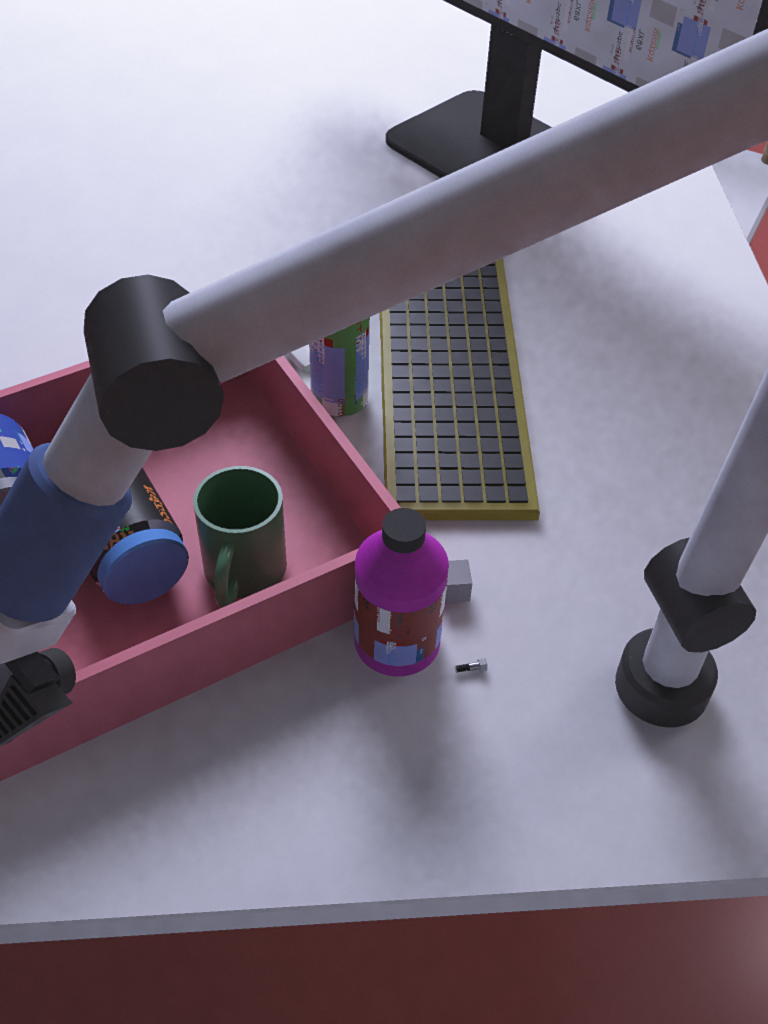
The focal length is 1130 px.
distance camera the block @ (458, 582) roughly 88.2 cm
Guess how far the bolt @ (473, 666) is from the lens. roughly 85.2 cm
Less than 200 cm from the camera: is that where the point at (613, 19) is? True or false? true
Compute the norm of the vector from the bottle @ (400, 595) to the bolt @ (473, 666). roughly 11.0 cm
Find the depth of the bottle @ (400, 595). roughly 77.8 cm
